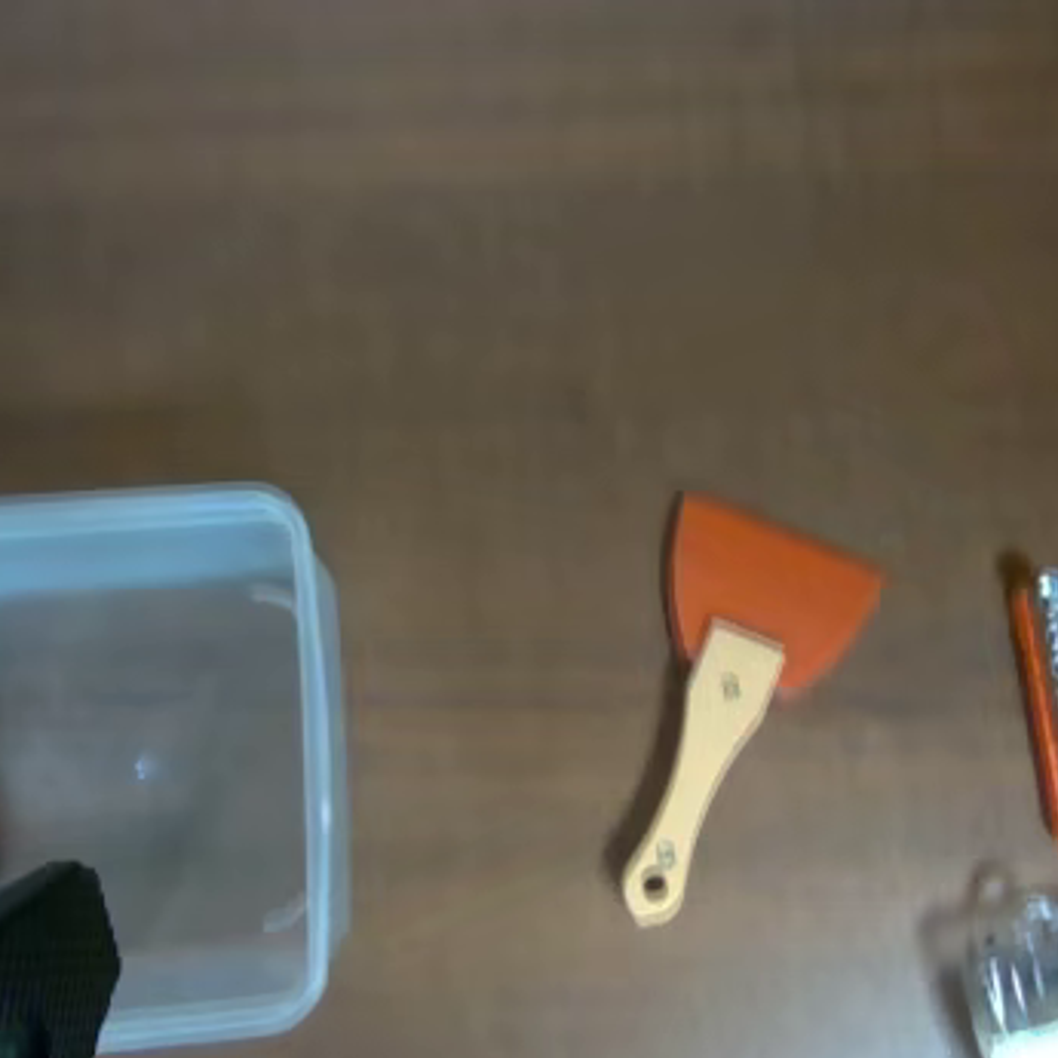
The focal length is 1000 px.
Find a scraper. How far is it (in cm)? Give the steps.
Pixel: (774, 599)
Edge pixels: (631, 911), (786, 531)
Apparent size = sqrt((786 - 631)**2 + (911 - 531)**2) = 410 px
Real size ~ 18.0 cm
Depth = focal length * real size / apparent size = 1000 * 18.0 / 410 = 43.9 cm
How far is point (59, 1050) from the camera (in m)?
0.087
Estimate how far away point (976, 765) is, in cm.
44.5
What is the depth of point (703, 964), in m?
0.425
